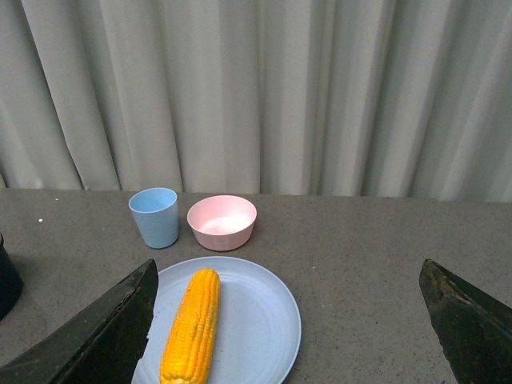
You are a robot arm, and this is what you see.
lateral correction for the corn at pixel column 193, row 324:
7.9 centimetres to the left
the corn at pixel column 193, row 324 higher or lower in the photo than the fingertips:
lower
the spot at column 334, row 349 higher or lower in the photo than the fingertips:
lower
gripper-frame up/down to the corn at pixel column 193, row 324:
23.1 centimetres down
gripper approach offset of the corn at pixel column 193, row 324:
15.8 centimetres
